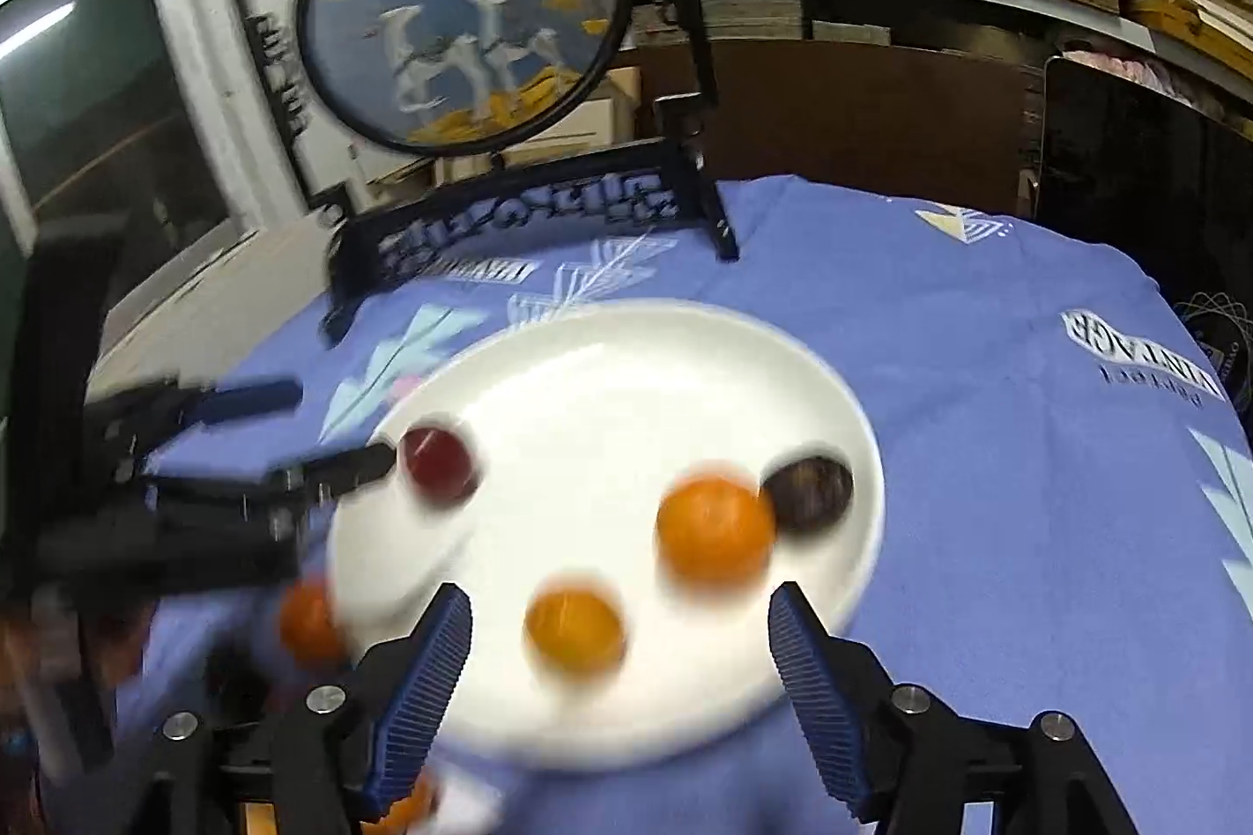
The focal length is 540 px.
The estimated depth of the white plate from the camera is 30.3 centimetres.
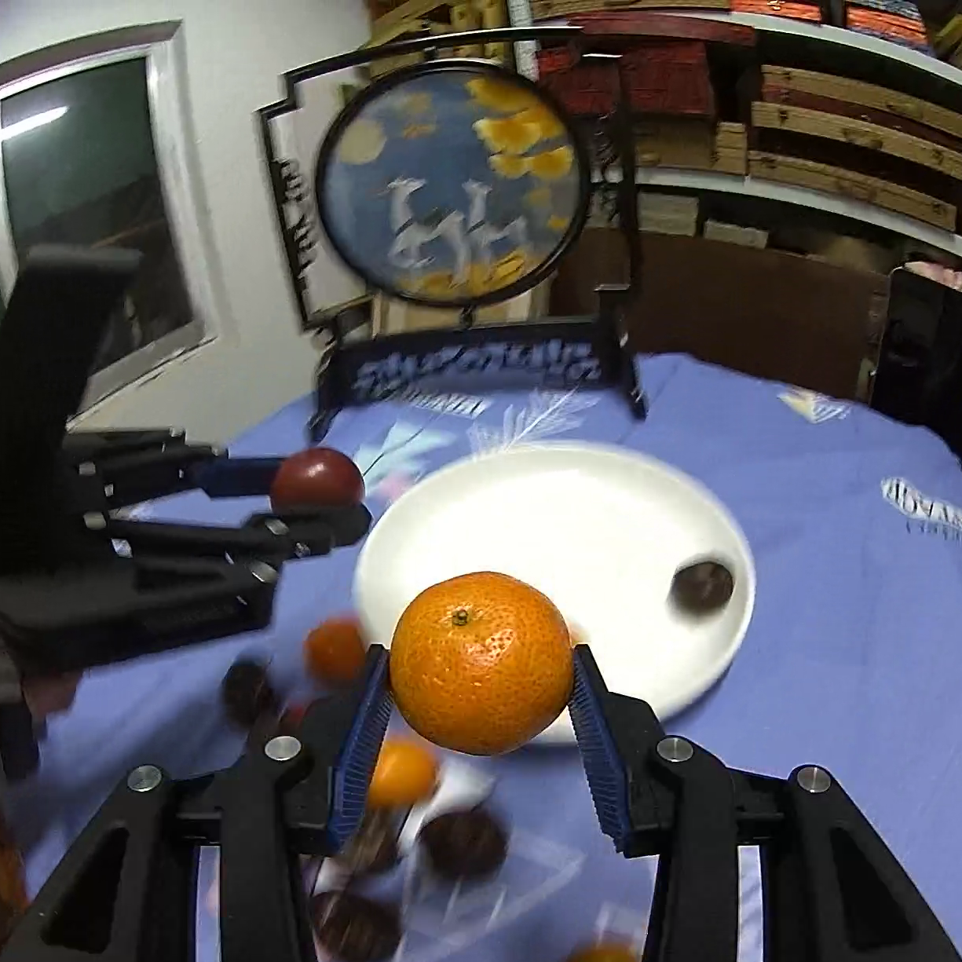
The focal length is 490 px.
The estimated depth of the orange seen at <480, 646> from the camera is 10.2 centimetres.
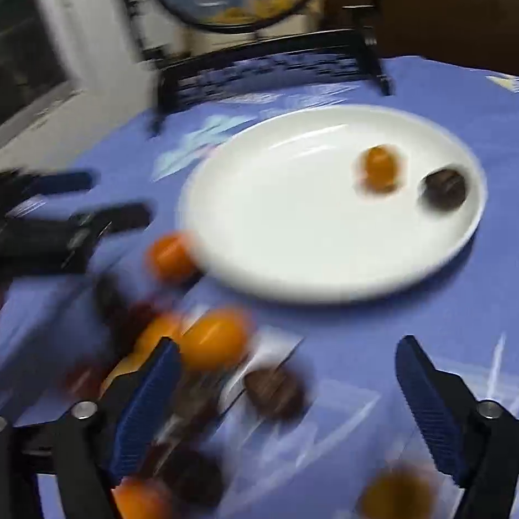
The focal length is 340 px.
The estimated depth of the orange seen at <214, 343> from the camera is 18.9 centimetres.
